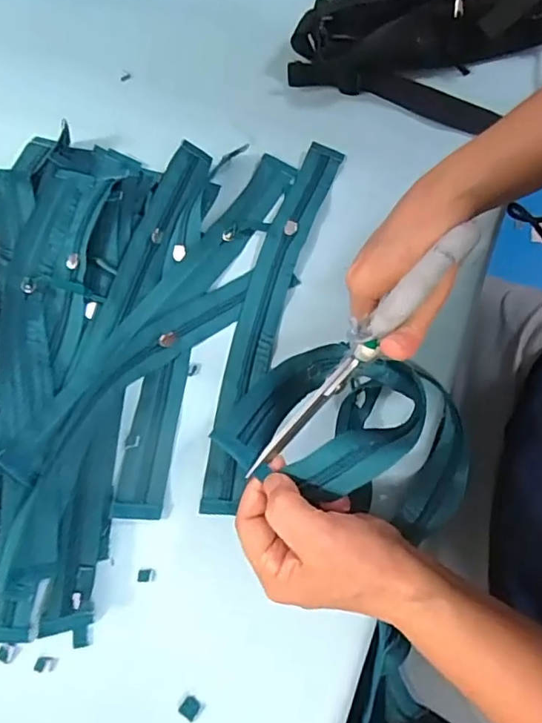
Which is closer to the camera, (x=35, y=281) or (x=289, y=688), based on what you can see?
(x=289, y=688)

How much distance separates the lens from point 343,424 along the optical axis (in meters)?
0.38

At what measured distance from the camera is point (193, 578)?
38.1 cm

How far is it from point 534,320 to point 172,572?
40.5 cm

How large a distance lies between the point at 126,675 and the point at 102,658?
18mm

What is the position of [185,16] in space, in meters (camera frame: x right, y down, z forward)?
(-0.088, -0.366, 0.524)

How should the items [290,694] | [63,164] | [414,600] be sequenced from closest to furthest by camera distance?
[414,600], [290,694], [63,164]

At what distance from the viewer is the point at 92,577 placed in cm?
38.1

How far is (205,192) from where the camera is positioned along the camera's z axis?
18.17 inches

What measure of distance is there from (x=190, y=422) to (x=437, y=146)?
32.8 centimetres

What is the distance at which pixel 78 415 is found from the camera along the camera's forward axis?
403mm

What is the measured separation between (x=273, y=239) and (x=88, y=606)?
0.961 feet

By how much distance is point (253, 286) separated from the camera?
439 millimetres

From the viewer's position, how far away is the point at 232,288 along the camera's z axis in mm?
439

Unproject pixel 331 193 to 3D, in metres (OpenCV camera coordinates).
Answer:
(0.056, -0.154, 0.451)

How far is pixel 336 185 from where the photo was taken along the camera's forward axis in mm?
456

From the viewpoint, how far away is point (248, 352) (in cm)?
41.9

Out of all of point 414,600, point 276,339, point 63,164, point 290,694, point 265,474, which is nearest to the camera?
point 414,600

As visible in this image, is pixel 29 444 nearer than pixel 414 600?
No

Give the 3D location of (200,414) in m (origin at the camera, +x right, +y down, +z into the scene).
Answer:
(-0.049, 0.034, 0.410)

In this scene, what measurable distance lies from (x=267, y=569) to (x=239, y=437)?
0.238ft

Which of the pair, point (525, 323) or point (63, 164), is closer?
point (63, 164)

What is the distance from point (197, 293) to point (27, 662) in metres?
0.26
